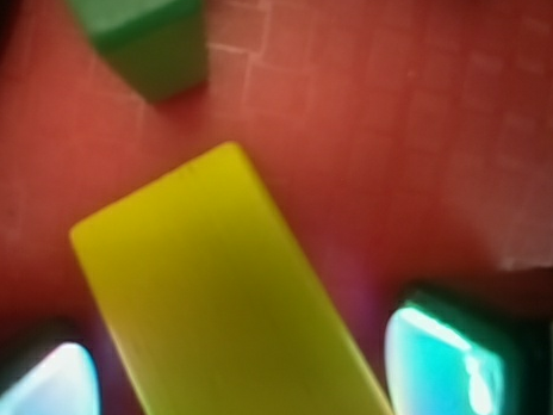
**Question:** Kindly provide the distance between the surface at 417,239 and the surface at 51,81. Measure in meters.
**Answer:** about 0.062 m

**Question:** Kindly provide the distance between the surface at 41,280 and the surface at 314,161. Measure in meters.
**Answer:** about 0.047 m

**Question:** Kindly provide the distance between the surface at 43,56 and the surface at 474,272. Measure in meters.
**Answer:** about 0.077 m

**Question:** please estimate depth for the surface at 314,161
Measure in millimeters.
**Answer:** about 62 mm

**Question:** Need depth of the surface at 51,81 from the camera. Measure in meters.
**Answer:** about 0.055 m

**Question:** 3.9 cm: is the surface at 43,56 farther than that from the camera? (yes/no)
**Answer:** yes

